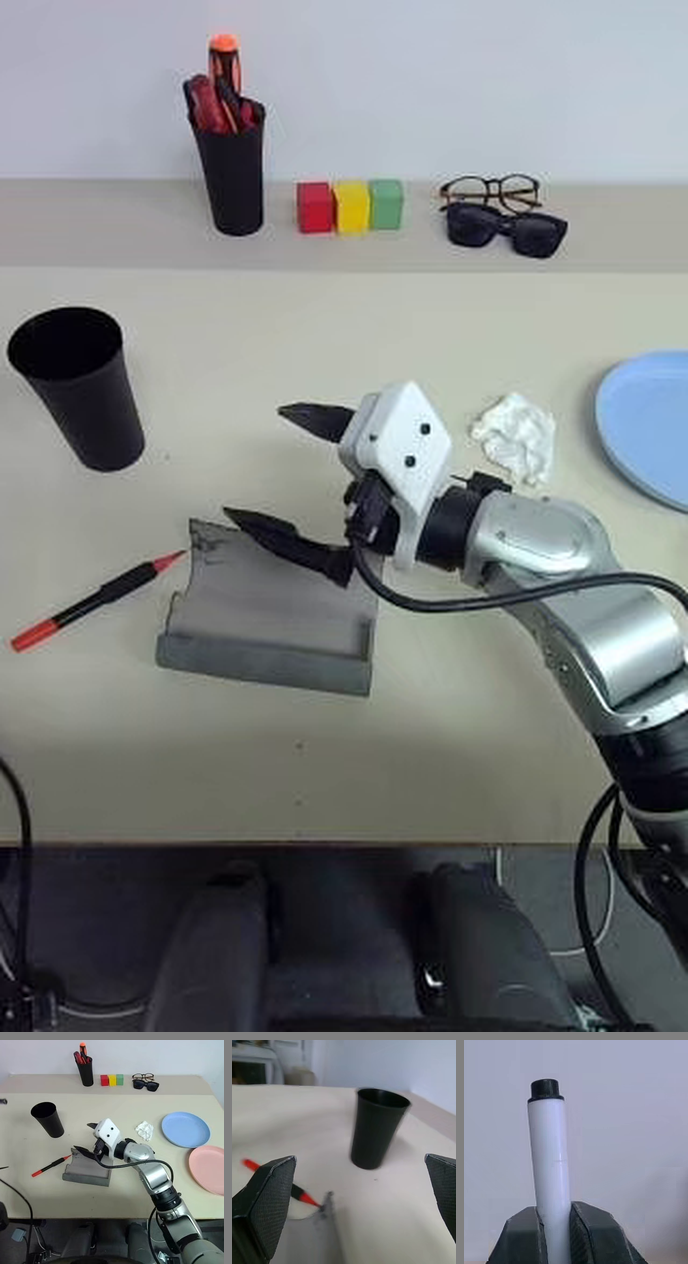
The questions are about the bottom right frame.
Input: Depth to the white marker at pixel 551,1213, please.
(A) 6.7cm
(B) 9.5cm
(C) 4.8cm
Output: (B)
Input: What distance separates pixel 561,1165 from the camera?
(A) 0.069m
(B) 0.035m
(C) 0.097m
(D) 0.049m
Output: (C)
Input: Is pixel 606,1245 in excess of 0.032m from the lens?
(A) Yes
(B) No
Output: (A)
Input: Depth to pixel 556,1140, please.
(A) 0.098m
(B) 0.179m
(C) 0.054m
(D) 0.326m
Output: (A)
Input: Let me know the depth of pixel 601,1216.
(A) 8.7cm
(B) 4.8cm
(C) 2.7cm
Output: (A)
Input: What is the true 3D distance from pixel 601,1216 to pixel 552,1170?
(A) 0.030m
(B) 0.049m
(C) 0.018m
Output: (C)
